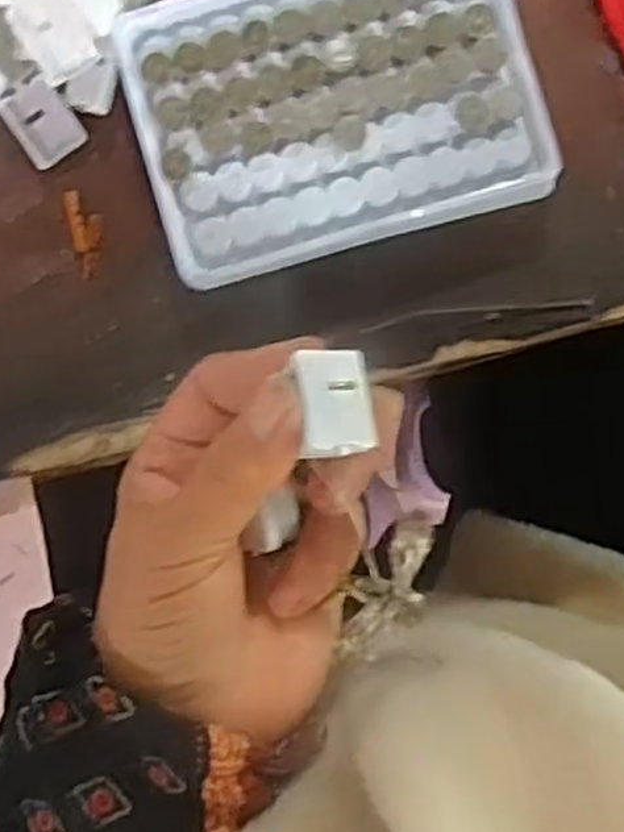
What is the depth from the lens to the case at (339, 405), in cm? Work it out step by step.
Opposite edges: (325, 348), (337, 459)
True span across the view ≈ 2.9 cm
Apparent span = √((337 - 325)² + (459 - 348)²) = 112 px
Focal length ≈ 950 px
Distance = focal length × true span / apparent span = 950 × 2.9 / 112 = 24.6 cm
